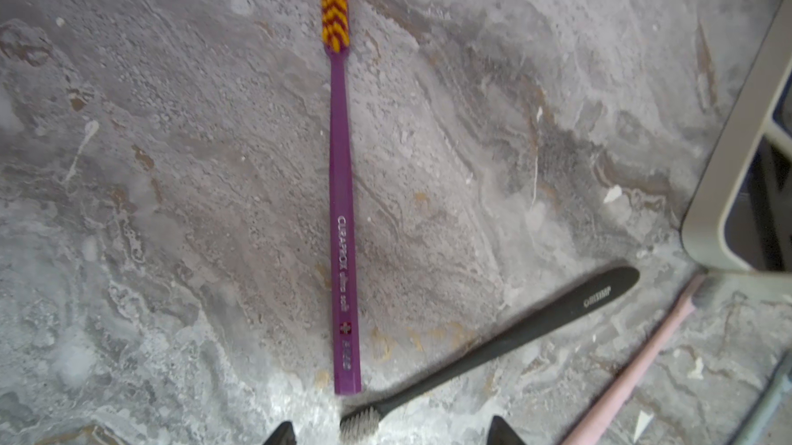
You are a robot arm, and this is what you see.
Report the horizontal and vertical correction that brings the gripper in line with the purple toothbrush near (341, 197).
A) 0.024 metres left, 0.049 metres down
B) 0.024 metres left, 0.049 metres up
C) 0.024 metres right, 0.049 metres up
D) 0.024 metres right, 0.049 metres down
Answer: B)
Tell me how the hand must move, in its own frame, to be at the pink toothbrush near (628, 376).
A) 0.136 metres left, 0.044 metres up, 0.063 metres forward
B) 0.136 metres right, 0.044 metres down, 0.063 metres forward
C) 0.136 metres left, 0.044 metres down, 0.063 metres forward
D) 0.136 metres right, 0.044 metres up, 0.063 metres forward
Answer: B)
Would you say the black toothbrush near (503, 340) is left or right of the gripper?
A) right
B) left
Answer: A)
